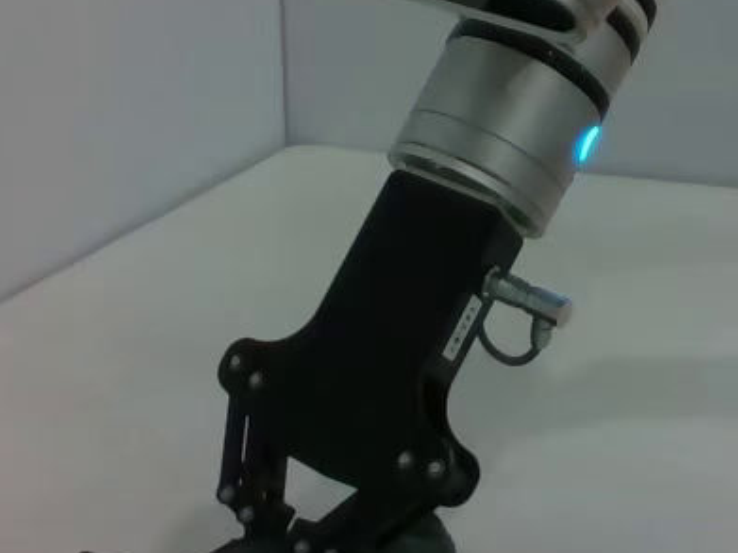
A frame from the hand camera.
- Of the surface at [404, 100] and the surface at [353, 363], which lies nearer to the camera?
- the surface at [353, 363]
- Depth ordering question: the surface at [151, 395] in front of the surface at [735, 121] relative to the camera?
- yes
- Measure how much further back the surface at [361, 210] is relative to the surface at [576, 331]. Measure in centimeters.
- 18.6 centimetres
- Depth reading at the surface at [134, 83], in centimeters?
- 73.5 centimetres
